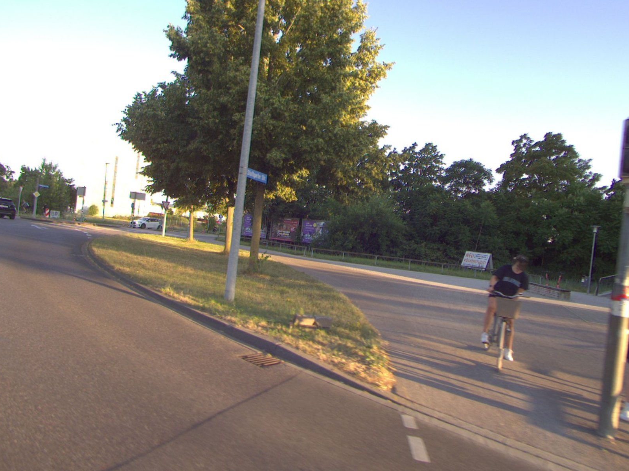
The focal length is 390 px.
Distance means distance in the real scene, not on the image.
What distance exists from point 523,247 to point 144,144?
38.2 meters

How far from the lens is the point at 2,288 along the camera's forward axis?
712 centimetres

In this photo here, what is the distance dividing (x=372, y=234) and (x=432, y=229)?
6276 mm

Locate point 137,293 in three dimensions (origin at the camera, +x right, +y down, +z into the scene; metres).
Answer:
(-3.73, 1.18, 8.43)

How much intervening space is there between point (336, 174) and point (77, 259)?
8.60 meters

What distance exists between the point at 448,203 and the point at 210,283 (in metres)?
34.2

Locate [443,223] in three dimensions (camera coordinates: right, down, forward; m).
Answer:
(13.12, -1.20, 38.66)

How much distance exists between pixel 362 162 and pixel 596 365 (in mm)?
8169

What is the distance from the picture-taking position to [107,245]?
55.5 ft

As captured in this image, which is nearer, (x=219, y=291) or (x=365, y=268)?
(x=219, y=291)

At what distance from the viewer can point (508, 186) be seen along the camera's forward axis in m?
45.5

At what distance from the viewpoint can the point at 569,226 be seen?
36.4m

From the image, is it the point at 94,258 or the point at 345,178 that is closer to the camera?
the point at 345,178

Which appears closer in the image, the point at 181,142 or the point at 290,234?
the point at 181,142

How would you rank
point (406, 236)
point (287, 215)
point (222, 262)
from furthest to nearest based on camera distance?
point (287, 215)
point (406, 236)
point (222, 262)

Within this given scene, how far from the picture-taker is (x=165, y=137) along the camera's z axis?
12.6 meters

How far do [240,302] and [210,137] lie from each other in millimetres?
6142

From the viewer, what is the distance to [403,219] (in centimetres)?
4443

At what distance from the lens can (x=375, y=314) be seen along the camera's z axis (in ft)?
29.5

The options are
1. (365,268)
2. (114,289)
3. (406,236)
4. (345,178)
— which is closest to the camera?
(114,289)

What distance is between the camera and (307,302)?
371 inches

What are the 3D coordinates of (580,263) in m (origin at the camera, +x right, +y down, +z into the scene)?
(26.92, 2.73, 37.62)

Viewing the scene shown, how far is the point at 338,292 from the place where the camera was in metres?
11.6
